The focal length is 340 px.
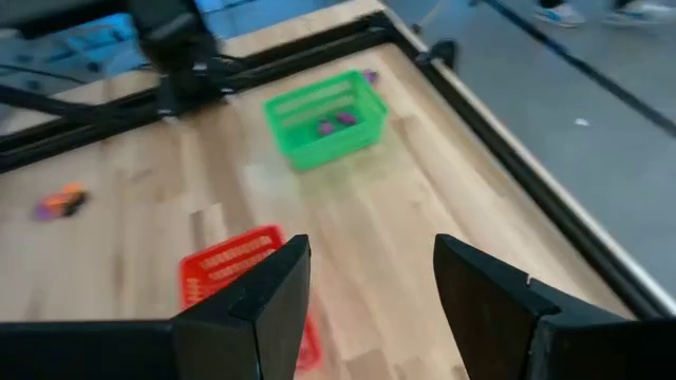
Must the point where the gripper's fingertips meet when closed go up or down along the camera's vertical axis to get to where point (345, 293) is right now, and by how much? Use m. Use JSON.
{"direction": "down", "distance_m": 0.096}

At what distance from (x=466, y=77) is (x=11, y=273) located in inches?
75.03

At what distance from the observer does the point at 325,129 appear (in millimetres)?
516

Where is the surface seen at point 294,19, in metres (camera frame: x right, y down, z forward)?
(-0.106, -0.356, 0.712)

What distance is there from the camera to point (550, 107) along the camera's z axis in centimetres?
164.2

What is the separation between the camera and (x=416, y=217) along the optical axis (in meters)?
0.417

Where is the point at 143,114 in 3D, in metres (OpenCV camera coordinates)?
(-0.337, -0.126, 0.567)

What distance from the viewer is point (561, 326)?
5.3 cm

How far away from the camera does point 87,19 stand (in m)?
0.794

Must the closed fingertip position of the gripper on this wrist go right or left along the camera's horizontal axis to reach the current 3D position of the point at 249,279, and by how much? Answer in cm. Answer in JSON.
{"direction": "left", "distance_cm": 3.1}

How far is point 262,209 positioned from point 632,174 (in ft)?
5.208

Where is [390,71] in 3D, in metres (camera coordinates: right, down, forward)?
(0.078, -0.202, 0.584)

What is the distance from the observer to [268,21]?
92.00 inches

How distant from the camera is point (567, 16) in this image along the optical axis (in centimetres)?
204.4

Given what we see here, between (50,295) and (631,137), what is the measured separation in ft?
6.480

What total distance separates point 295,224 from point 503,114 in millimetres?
1527

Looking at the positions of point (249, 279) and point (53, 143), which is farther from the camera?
point (53, 143)

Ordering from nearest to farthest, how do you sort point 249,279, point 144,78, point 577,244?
point 249,279, point 577,244, point 144,78

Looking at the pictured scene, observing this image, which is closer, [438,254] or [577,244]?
[438,254]

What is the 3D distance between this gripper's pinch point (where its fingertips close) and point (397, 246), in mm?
298

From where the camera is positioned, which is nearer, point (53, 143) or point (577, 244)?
point (577, 244)

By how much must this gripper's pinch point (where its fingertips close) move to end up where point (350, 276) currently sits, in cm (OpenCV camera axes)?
(-0.4, 7.9, 27.5)

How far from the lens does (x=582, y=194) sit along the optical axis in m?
1.356

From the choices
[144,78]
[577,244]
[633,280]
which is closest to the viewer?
[633,280]

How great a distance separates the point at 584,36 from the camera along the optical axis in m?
1.916

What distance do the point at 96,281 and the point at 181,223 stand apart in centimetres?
11.7

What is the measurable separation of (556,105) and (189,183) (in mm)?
1749
